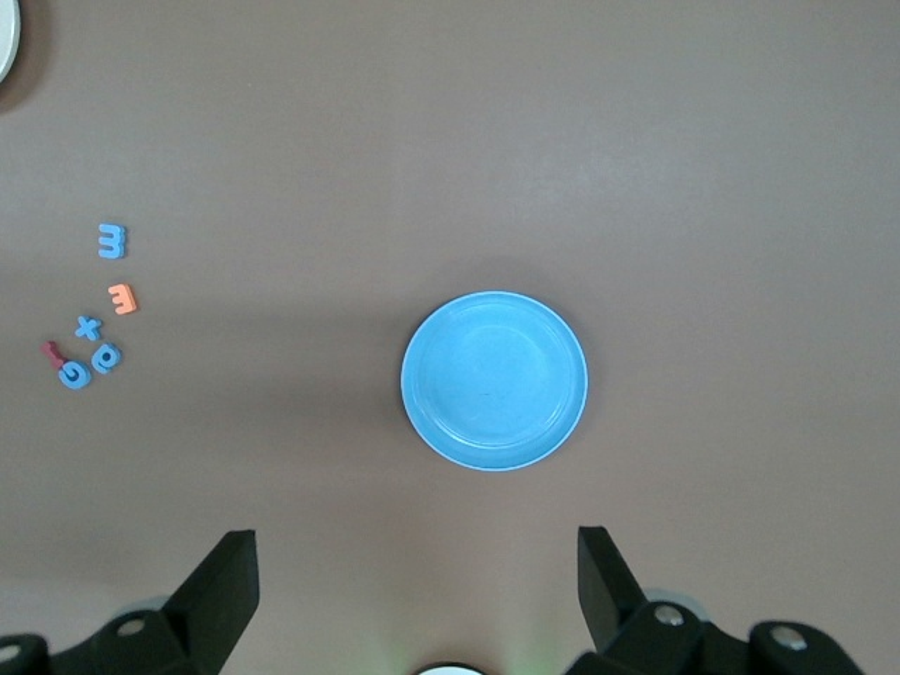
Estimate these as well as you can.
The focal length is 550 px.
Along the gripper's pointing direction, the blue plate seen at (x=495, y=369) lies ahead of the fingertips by 16.9 in.
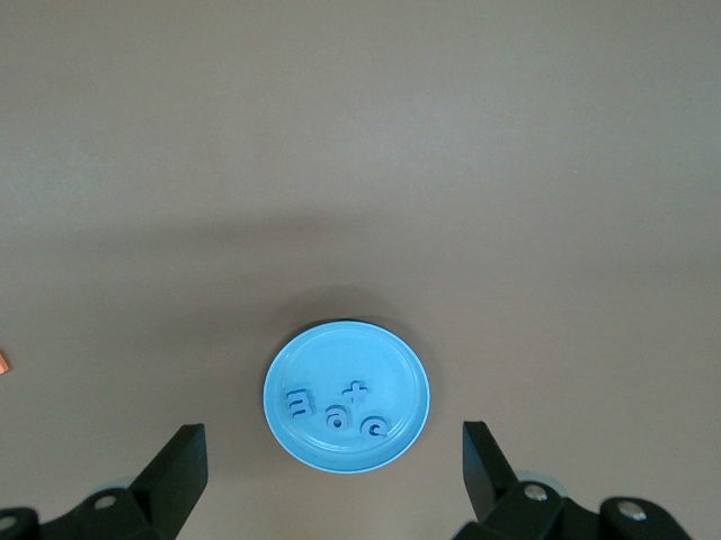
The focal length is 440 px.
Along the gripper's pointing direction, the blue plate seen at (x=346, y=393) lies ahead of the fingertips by 13.9 in.
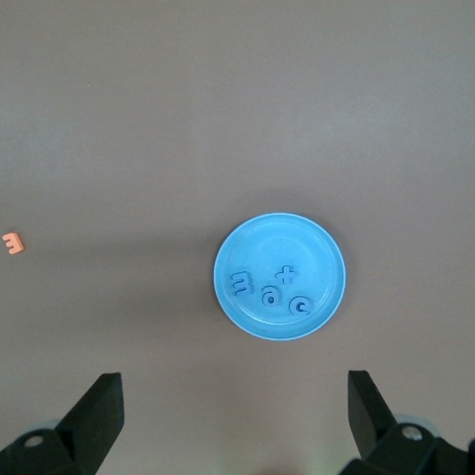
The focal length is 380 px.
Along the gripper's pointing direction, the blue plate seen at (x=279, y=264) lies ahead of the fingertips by 16.7 in.
